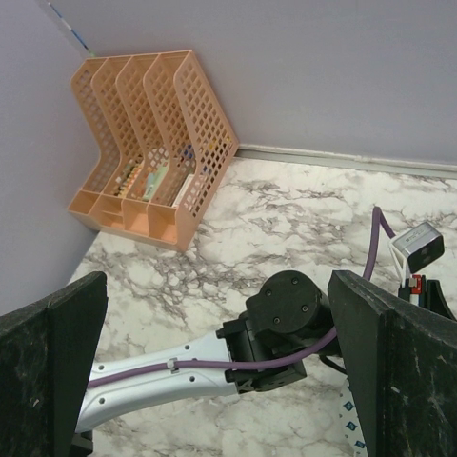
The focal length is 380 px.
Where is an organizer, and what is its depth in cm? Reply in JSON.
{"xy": [167, 140], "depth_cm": 83.0}
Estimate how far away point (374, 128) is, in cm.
71.7
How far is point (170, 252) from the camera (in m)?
0.851
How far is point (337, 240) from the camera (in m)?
0.716
